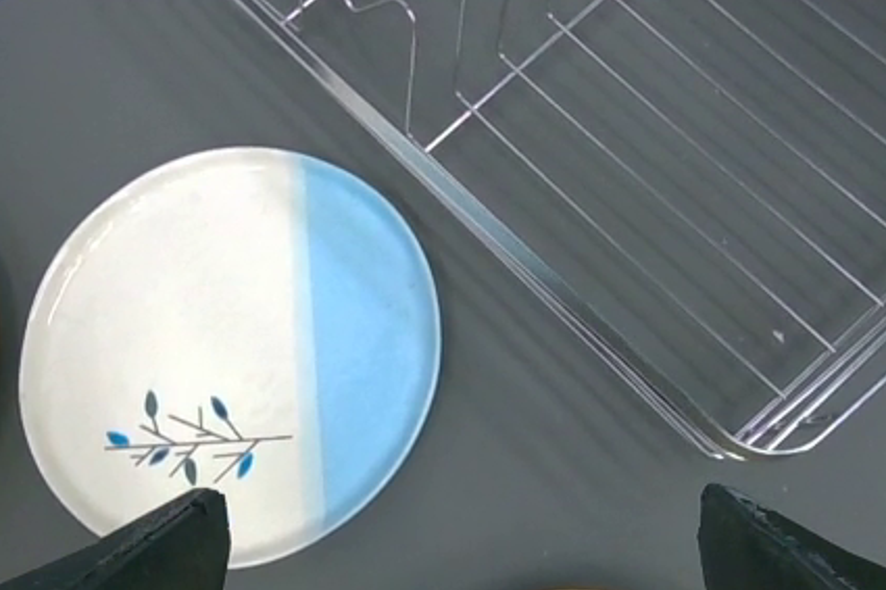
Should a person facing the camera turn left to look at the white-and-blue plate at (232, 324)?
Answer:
No.
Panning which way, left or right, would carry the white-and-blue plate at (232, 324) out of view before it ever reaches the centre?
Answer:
Right.
